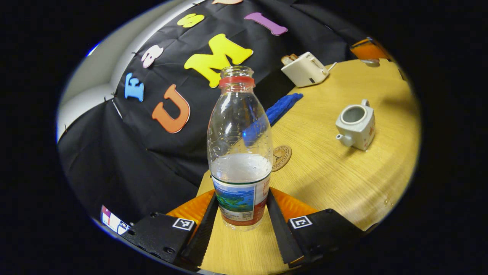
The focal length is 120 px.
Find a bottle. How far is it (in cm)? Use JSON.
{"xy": [239, 142], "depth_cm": 9.3}
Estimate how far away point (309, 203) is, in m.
0.142
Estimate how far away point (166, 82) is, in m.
0.561
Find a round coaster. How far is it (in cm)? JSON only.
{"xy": [282, 153], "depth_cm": 30.2}
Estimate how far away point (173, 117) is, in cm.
62.7
